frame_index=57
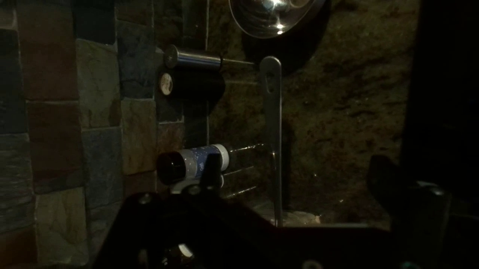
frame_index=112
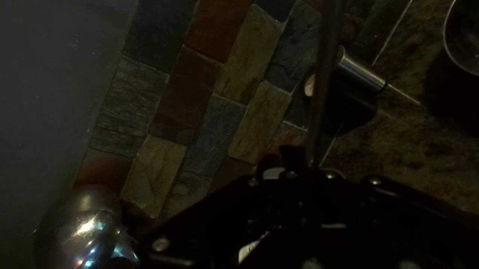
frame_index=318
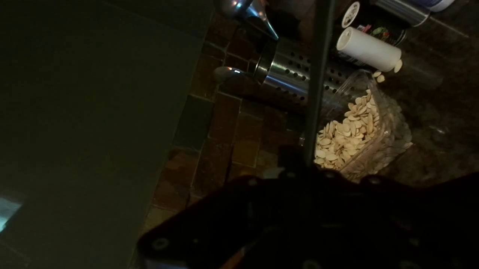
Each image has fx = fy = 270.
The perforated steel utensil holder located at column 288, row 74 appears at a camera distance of 18 inches.
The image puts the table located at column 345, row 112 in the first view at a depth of 12 inches.
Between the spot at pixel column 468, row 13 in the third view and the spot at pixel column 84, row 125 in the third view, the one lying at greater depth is the spot at pixel column 84, row 125 in the third view.
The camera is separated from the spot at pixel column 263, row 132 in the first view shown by 15 inches.
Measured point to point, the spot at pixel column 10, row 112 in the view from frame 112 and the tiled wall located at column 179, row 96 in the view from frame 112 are 6 inches apart.
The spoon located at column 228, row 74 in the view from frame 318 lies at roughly 17 inches from the camera.
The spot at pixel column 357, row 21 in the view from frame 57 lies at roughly 11 inches from the camera.
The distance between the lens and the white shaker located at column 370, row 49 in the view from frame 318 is 17 inches.
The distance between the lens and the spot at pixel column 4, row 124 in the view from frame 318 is 14 inches.
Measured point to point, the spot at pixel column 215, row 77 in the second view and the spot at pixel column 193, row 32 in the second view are 2 inches apart.
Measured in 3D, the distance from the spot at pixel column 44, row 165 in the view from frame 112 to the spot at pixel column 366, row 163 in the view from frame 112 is 14 inches.
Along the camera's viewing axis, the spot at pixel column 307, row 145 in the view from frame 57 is 13 inches out.
